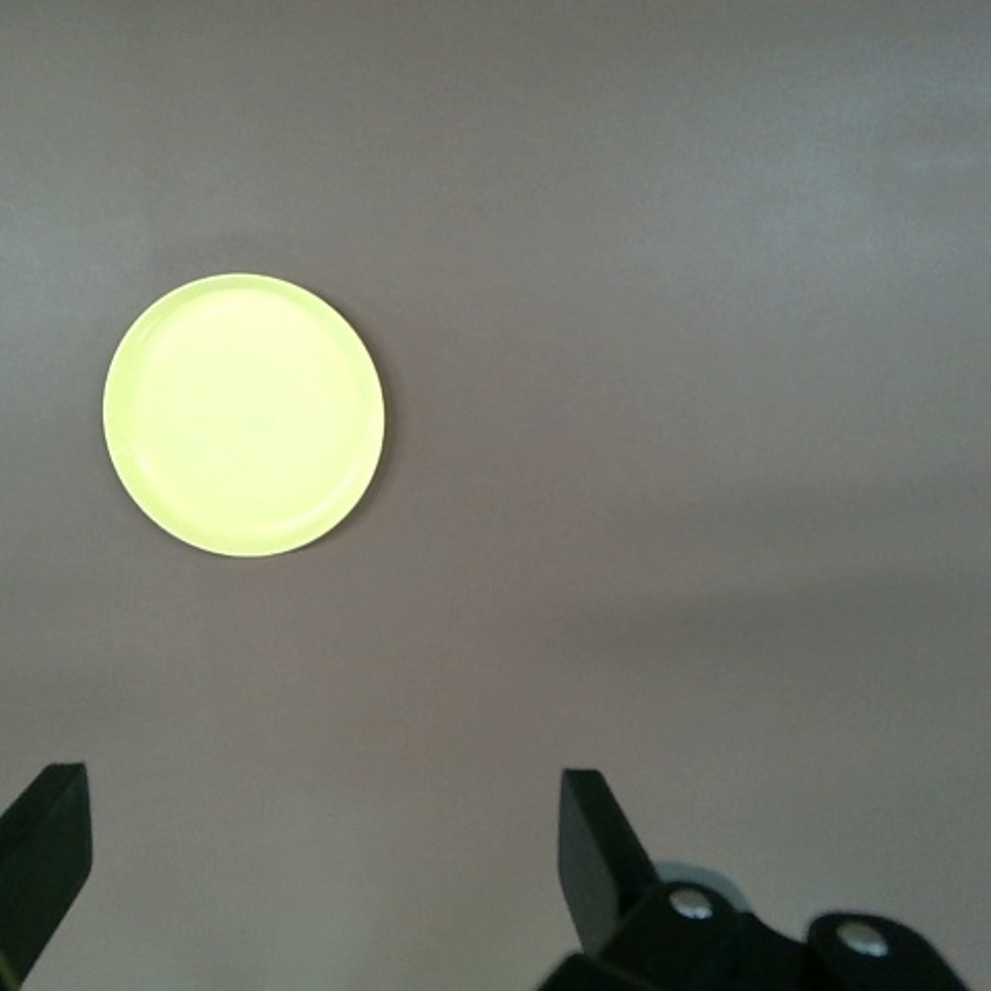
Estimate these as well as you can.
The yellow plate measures 18 centimeters across.
